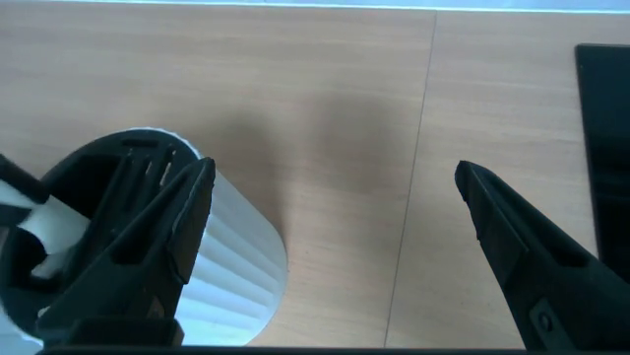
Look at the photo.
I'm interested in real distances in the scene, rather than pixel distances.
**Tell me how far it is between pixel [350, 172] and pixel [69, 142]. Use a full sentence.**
From pixel [350, 172] to pixel [69, 142] it is 20.1 inches.

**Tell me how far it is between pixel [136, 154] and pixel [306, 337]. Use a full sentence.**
From pixel [136, 154] to pixel [306, 337] it is 9.9 inches.

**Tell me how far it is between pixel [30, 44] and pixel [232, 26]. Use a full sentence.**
From pixel [30, 44] to pixel [232, 26] it is 21.9 inches.

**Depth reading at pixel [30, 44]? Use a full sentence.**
From the lens, pixel [30, 44] is about 30.9 inches away.

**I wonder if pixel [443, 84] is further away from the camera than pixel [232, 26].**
No

